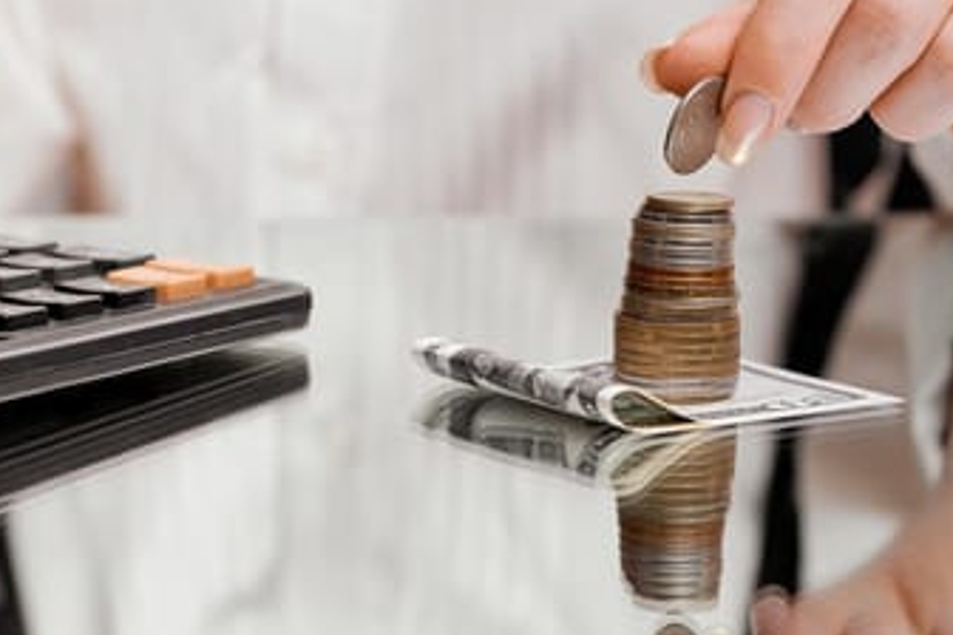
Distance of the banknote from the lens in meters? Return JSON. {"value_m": 0.621}
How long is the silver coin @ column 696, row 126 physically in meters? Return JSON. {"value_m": 0.020}
